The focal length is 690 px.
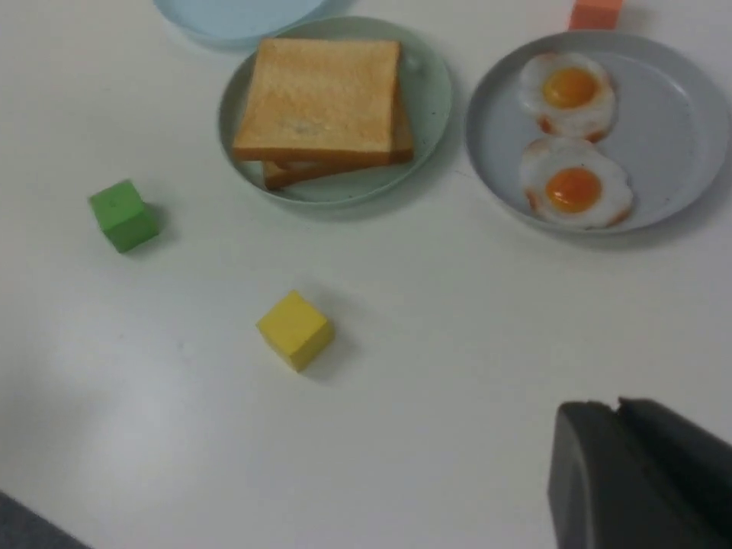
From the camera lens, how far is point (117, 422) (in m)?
0.467

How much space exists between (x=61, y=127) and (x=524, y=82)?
0.391 m

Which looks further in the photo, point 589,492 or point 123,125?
point 123,125

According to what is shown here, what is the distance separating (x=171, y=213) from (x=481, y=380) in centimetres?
27.2

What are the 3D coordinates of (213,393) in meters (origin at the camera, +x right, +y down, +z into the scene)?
(-0.105, 0.082, 0.472)

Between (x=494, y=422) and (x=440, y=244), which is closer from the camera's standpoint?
(x=494, y=422)

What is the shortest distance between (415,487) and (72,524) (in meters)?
0.222

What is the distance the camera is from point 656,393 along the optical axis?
0.450 m

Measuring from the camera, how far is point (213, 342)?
1.603ft

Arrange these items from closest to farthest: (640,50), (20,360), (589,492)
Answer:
(589,492)
(20,360)
(640,50)

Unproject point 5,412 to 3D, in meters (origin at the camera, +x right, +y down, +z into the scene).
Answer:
(-0.254, 0.098, 0.477)

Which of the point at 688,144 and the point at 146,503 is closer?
the point at 146,503

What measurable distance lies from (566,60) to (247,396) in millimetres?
361

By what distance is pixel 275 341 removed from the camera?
449mm

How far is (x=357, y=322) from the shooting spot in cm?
48.8

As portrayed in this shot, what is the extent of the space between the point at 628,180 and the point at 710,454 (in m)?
0.456

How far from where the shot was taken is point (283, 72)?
0.536 meters

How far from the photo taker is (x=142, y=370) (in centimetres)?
48.3

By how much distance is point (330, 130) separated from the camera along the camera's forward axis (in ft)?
1.657

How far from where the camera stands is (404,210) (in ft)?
1.726

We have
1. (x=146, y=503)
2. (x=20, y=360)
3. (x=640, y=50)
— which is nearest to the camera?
(x=146, y=503)

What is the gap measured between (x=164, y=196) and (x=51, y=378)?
0.164m

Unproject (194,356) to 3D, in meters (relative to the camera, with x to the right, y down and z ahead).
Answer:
(-0.122, 0.058, 0.485)
